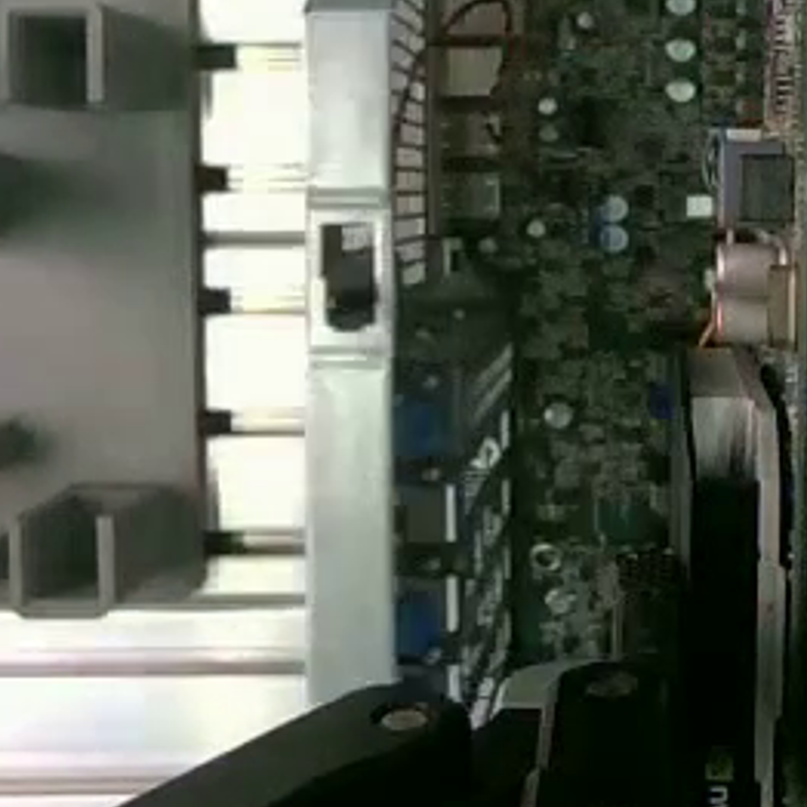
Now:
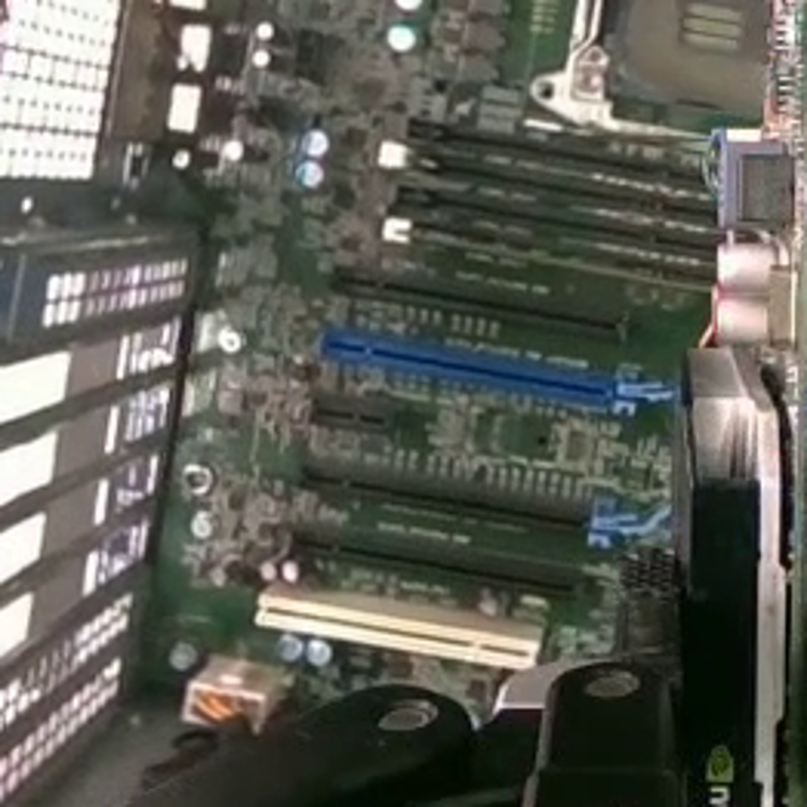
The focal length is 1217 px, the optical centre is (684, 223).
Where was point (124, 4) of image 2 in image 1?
[426, 104]
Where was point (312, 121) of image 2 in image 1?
[599, 187]
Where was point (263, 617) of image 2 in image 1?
hidden
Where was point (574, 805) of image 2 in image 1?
on the gripper
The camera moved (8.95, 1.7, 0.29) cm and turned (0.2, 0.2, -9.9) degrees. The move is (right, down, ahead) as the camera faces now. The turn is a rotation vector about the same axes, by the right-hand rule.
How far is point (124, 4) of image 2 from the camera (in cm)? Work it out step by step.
Match in image 1: (426, 104)
Lens distortion: small
With the camera's turn undone = (426, 104) rotated by (-0.2, -0.2, 9.9) degrees = (446, 65)
Parallax in x = 446 - 124 = 322 px
Pixels from centre = 446 - 684 = -238 px
Depth = (focal length * move right - pixels from centre * move ahead) / parallax = (1217 * 8.95 - (-238) * 0.29) / 322 = (10892.15 - (-69.02)) / 322 = 10961.17 / 322 = 34.0 cm
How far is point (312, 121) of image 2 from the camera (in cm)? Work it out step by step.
Match in image 1: (599, 187)
Lens distortion: small
With the camera's turn undone = (599, 187) rotated by (-0.2, -0.2, 9.9) degrees = (602, 177)
Parallax in x = 602 - 312 = 290 px
Pixels from centre = 602 - 684 = -82 px
Depth = (focal length * move right - pixels from centre * move ahead) / parallax = (1217 * 8.95 - (-82) * 0.29) / 290 = (10892.15 - (-23.78)) / 290 = 10915.93 / 290 = 37.6 cm
